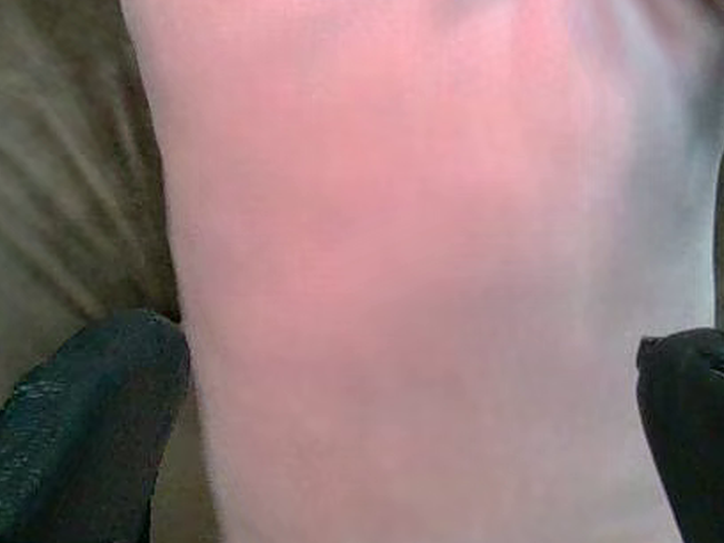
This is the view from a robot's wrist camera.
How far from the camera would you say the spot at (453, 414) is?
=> 12.3 inches.
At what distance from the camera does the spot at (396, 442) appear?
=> 12.6 inches.
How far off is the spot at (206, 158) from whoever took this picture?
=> 12.4 inches.
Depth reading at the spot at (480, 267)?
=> 11.4 inches.
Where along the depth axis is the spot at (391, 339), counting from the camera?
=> 12.0 inches.
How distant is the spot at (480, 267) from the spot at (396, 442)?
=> 3.5 inches.
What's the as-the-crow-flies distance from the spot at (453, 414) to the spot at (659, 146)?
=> 5.4 inches.
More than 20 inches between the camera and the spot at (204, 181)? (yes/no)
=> No.
